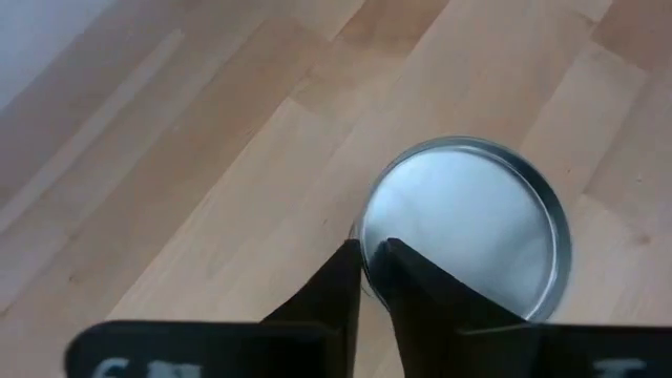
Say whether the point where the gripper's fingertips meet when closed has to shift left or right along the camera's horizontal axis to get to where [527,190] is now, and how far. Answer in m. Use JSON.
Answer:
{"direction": "right", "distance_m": 0.051}

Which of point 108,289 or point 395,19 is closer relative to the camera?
point 108,289

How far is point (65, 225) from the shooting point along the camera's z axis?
0.200 meters

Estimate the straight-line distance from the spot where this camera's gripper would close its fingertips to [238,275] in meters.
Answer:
0.114

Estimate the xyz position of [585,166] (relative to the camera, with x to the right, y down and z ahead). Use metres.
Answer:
(0.157, -0.017, 0.214)

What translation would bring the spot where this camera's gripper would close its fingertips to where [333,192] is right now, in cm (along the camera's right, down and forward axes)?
(-1.4, -1.9, 9.8)

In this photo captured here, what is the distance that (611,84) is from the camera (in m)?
0.226

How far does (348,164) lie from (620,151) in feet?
0.576

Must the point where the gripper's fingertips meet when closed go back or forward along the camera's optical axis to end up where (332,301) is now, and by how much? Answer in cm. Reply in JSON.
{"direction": "back", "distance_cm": 4.4}

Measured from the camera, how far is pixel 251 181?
20.8 centimetres

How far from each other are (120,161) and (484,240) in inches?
8.32

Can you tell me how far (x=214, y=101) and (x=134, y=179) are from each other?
0.225ft

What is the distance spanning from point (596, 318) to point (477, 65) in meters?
0.172

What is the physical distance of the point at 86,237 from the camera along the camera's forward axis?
19.9 cm

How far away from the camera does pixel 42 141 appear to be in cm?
21.1

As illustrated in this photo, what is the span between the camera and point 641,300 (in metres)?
0.198

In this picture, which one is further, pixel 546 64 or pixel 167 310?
pixel 546 64

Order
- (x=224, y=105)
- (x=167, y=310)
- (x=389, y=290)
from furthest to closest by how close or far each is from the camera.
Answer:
(x=224, y=105) > (x=167, y=310) > (x=389, y=290)

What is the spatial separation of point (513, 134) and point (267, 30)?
0.177 meters

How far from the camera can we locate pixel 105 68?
0.727 feet

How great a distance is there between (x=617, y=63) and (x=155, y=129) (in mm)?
310

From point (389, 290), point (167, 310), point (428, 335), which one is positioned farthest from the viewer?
point (167, 310)

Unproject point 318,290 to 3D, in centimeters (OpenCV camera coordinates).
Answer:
(-0.4, 2.0, 7.0)

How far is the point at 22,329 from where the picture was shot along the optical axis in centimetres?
18.8

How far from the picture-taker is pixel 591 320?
0.195m

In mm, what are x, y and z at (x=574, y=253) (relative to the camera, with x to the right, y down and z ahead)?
(142, 37, 203)

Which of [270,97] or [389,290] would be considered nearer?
[389,290]
